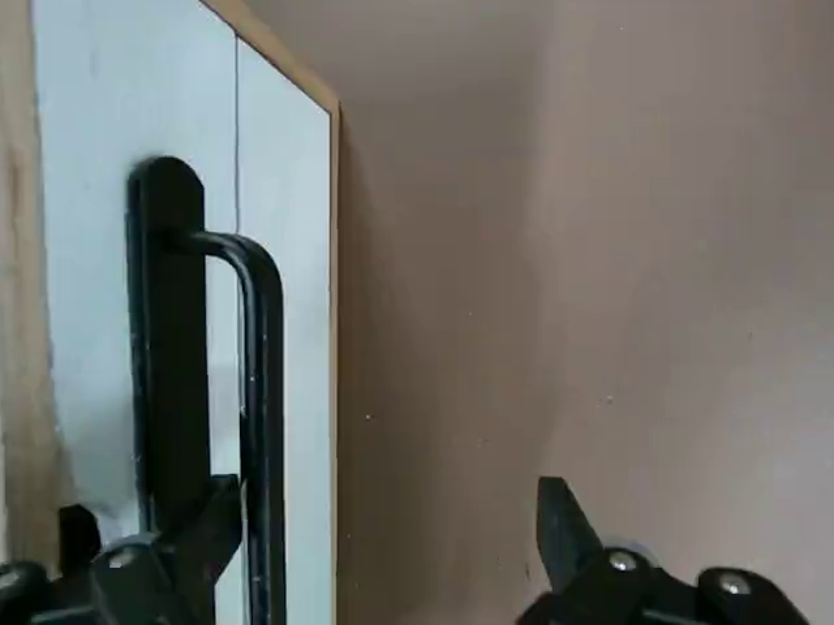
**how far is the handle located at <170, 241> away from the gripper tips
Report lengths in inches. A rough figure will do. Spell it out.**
Four inches.

